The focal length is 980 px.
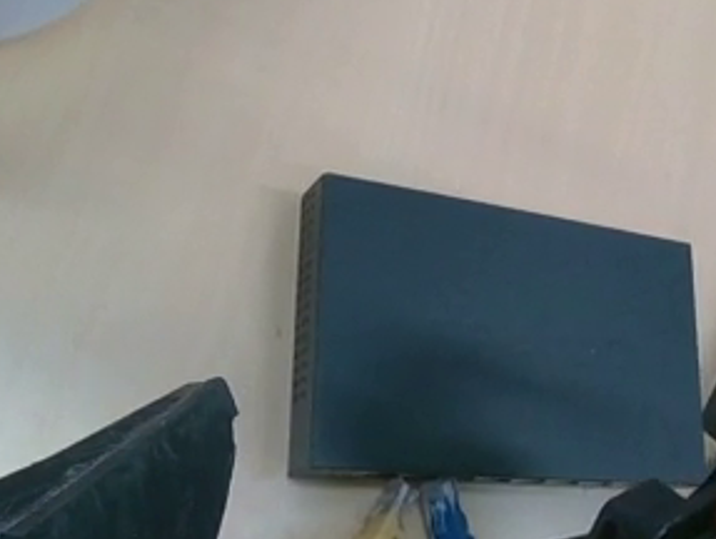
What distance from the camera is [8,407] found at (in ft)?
1.001

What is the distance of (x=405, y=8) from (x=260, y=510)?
0.669 feet

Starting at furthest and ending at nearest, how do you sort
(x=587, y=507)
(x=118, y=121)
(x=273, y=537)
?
(x=587, y=507), (x=118, y=121), (x=273, y=537)

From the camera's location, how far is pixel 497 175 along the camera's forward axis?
1.285ft

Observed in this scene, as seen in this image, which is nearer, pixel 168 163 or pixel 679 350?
pixel 168 163

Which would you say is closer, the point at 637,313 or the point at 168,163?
the point at 168,163

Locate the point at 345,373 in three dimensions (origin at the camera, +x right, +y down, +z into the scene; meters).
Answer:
(-0.003, 0.033, 0.320)

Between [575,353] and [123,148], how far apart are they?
0.171 m

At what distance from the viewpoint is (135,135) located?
34.2 centimetres

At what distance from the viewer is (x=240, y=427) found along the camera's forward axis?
327 mm

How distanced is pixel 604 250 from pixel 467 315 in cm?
6.8

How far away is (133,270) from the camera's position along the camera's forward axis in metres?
0.329

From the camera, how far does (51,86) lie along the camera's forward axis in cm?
33.7

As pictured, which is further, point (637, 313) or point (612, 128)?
point (612, 128)

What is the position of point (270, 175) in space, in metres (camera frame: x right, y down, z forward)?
(-0.030, -0.033, 0.356)

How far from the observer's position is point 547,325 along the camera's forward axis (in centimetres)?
35.2

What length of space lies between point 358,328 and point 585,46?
0.187 m

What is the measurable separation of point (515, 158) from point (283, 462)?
0.513 ft

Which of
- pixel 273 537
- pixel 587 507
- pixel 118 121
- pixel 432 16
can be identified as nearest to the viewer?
pixel 273 537

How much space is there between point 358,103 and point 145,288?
10.8 centimetres

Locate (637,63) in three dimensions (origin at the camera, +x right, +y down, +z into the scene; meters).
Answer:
(0.129, -0.095, 0.438)

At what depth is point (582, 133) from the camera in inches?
16.31

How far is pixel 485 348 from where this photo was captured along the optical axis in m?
0.341
